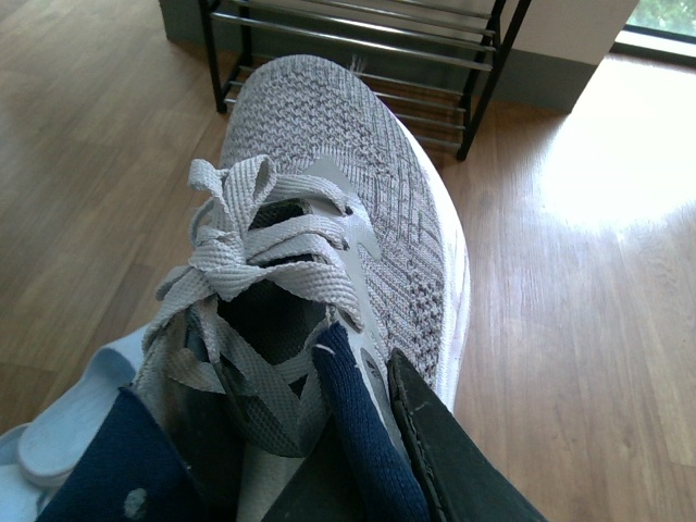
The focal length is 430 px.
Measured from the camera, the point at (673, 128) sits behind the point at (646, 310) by 0.287 m.
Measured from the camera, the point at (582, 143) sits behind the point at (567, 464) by 0.383 m.
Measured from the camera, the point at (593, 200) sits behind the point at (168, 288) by 0.746 m.
